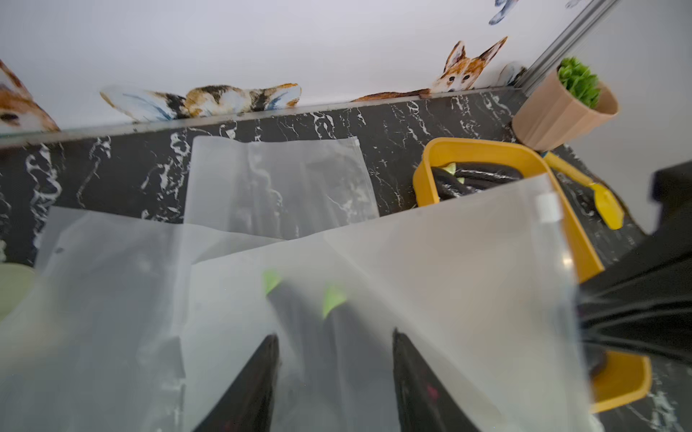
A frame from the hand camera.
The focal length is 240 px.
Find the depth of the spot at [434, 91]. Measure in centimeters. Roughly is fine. roughly 58 centimeters
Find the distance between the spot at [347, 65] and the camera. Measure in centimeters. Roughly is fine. roughly 43 centimeters
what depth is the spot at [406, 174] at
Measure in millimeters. roughly 438 millimeters
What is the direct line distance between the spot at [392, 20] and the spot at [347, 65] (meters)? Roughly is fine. roughly 0.09 meters
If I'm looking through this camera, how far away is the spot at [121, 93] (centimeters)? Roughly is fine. roughly 33 centimeters
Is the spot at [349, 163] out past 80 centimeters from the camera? nope
